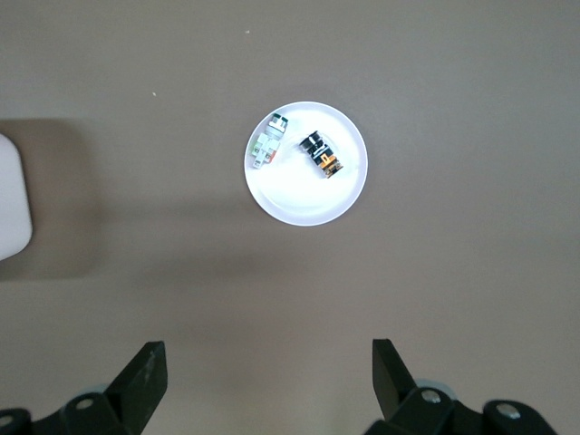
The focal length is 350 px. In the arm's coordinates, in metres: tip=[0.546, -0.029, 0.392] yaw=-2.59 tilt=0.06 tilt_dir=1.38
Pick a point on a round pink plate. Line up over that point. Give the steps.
Round pink plate: pixel (304, 198)
Spot straight below the gripper: (292, 217)
Error right in the image ≈ 0.019 m
Error up in the image ≈ 0.031 m
Image right, in the arm's axes = (cos(yaw), sin(yaw)) = (cos(-2.59), sin(-2.59)) = (-0.852, -0.524)
Image up, in the arm's axes = (-sin(yaw), cos(yaw)) = (0.524, -0.852)
Move = error right × image right + error up × image up = 0.019 × (-0.852, -0.524) + 0.031 × (0.524, -0.852) = (0.000, -0.036) m
Goal = tip + move = (0.546, -0.029) + (0.000, -0.036) = (0.546, -0.065) m
Distance to move = √(0.000² + (-0.036)²) = 0.036 m
Lined up already (within 0.02 m)? 0.036 ≥ 0.02, so no
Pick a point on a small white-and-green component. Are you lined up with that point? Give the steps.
Small white-and-green component: pixel (269, 145)
Spot straight below the gripper: (292, 217)
Error right in the image ≈ -0.031 m
Error up in the image ≈ 0.110 m
Image right, in the arm's axes = (cos(yaw), sin(yaw)) = (cos(-2.59), sin(-2.59)) = (-0.852, -0.524)
Image up, in the arm's axes = (-sin(yaw), cos(yaw)) = (0.524, -0.852)
Move = error right × image right + error up × image up = -0.031 × (-0.852, -0.524) + 0.110 × (0.524, -0.852) = (0.084, -0.077) m
Goal = tip + move = (0.546, -0.029) + (0.084, -0.077) = (0.630, -0.106) m
Distance to move = √(0.084² + (-0.077)²) = 0.114 m
Lined up (within 0.02 m)? 0.114 ≥ 0.02, so no
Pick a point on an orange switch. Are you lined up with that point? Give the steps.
Orange switch: pixel (323, 155)
Spot straight below the gripper: (292, 217)
Error right in the image ≈ 0.046 m
Error up in the image ≈ 0.096 m
Image right, in the arm's axes = (cos(yaw), sin(yaw)) = (cos(-2.59), sin(-2.59)) = (-0.852, -0.524)
Image up, in the arm's axes = (-sin(yaw), cos(yaw)) = (0.524, -0.852)
Move = error right × image right + error up × image up = 0.046 × (-0.852, -0.524) + 0.096 × (0.524, -0.852) = (0.011, -0.106) m
Goal = tip + move = (0.546, -0.029) + (0.011, -0.106) = (0.557, -0.135) m
Distance to move = √(0.011² + (-0.106)²) = 0.107 m
Lined up (within 0.02 m)? 0.107 ≥ 0.02, so no
